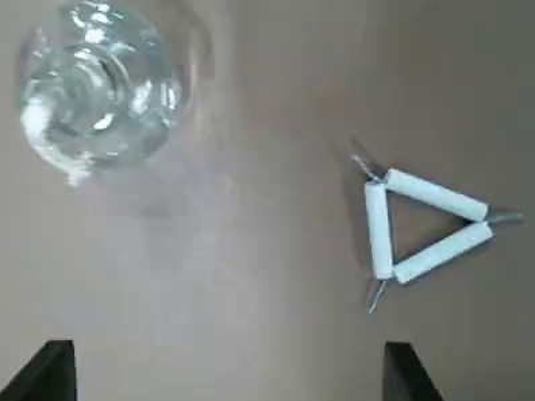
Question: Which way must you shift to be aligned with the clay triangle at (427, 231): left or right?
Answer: Confirmed: right.

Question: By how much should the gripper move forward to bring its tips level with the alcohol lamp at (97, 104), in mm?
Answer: It's 76 millimetres.

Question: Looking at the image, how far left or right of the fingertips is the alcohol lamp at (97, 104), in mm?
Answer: About 62 millimetres to the left.

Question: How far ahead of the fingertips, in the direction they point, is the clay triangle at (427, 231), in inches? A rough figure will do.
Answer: 5 inches.

